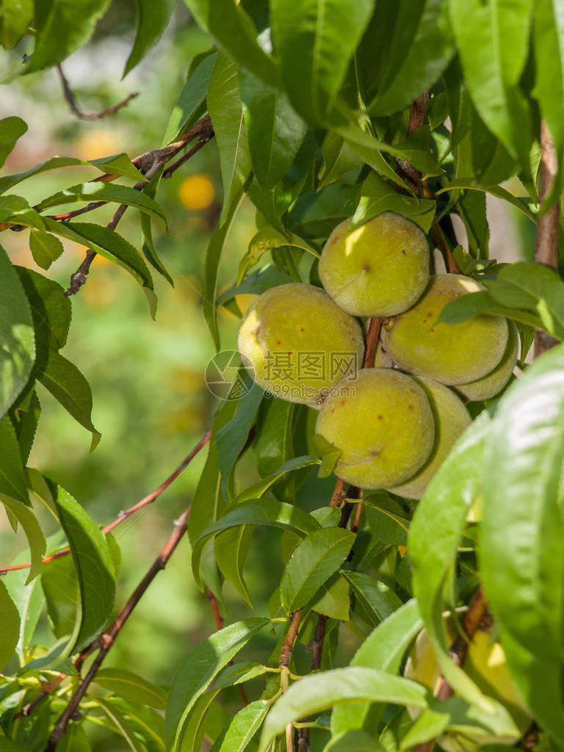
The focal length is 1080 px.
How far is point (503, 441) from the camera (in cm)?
28.9
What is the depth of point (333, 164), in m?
0.465
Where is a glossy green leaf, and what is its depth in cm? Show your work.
Position in the image: (228, 131)
Edge pixels: (221, 54), (227, 221)
Size in the image = √((227 − 221)² + (221 − 54)²) = 167 px
Physical size ≈ 6.9 cm
Depth = focal length × physical size ÷ size in the image = 1080 × 6.9 ÷ 167 = 44.6 cm
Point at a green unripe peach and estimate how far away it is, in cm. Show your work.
Position in the image: (445, 339)
Edge pixels: (383, 329), (505, 344)
Size in the image = √((505 − 383)² + (344 − 329)²) = 123 px
Physical size ≈ 5.3 cm
Depth = focal length × physical size ÷ size in the image = 1080 × 5.3 ÷ 123 = 46.5 cm
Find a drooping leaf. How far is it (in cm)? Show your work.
Position in the image: (70, 391)
Edge pixels: (49, 350), (98, 440)
Size in the image = √((98 − 49)² + (440 − 350)²) = 102 px
Physical size ≈ 4.4 cm
Depth = focal length × physical size ÷ size in the image = 1080 × 4.4 ÷ 102 = 46.6 cm
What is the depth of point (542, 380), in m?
0.295
